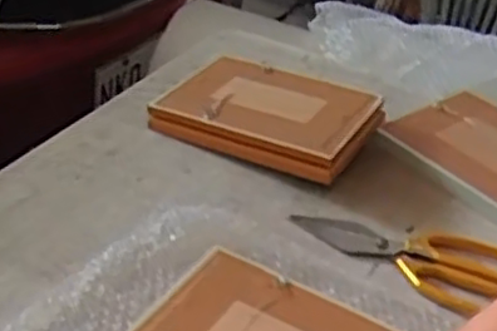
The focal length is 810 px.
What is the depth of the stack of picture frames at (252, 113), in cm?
95.3
